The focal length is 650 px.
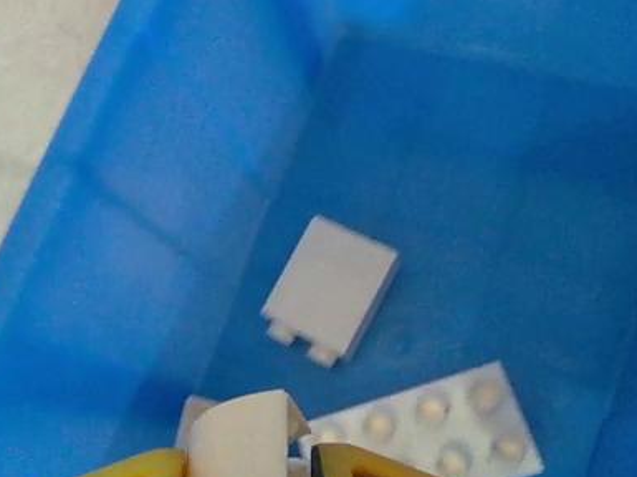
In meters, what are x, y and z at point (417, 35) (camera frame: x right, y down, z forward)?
(0.036, -0.076, 0.248)

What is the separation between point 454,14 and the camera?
0.757 ft

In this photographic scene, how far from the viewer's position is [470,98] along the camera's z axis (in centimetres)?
24.6

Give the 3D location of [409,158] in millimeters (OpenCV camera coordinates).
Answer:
(33, -29, 244)

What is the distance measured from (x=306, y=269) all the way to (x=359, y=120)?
0.067 metres

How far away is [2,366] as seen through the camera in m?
0.137

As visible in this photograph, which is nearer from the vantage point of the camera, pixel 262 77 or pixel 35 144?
pixel 262 77

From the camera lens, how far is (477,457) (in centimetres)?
19.0

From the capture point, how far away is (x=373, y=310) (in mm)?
220

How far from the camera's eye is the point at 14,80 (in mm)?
298

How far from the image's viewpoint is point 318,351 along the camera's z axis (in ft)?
0.709

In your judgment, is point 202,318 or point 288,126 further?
point 288,126

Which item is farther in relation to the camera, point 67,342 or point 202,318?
point 202,318

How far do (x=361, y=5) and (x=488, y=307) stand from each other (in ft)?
0.381

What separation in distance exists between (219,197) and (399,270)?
0.223ft

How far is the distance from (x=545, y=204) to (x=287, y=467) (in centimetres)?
18.0

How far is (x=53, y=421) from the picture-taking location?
0.529 ft

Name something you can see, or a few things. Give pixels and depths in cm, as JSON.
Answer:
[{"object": "pale beige lego", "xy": [237, 444], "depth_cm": 7.6}, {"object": "small beige brick", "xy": [330, 287], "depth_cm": 21.8}, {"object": "blue bin", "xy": [129, 254], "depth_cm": 17.3}]
